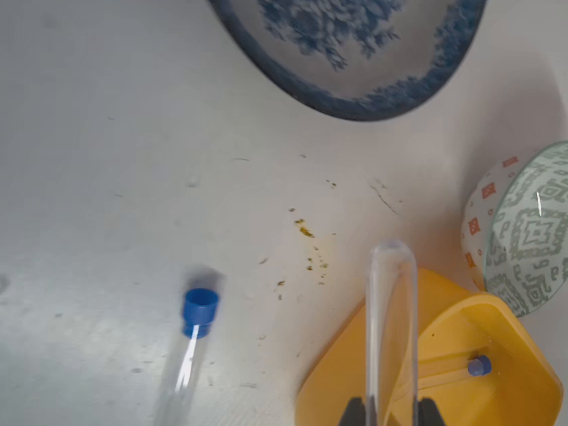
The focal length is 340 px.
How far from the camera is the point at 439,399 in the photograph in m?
0.305

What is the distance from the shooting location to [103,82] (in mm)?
160

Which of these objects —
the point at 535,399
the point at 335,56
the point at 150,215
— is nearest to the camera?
the point at 335,56

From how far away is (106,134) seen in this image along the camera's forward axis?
0.544 feet

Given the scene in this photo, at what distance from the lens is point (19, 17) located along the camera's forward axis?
0.484 ft

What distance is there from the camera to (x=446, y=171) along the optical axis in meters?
0.231

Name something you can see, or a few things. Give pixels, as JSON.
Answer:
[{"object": "clear test tube", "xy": [391, 325]}]

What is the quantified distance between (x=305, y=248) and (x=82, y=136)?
0.117m

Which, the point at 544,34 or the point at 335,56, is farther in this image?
the point at 544,34

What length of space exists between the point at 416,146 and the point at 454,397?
0.251 metres

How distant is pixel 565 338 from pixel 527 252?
259mm

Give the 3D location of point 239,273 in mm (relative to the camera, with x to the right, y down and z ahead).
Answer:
(-22, 33, 204)

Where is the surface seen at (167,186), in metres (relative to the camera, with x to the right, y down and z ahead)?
(-0.052, -0.011, 0.179)

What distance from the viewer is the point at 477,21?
13.7 centimetres

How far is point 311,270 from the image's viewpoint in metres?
0.218

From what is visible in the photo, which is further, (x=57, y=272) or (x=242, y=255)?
(x=242, y=255)

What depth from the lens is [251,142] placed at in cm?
18.4

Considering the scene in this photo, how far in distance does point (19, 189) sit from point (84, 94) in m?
0.043
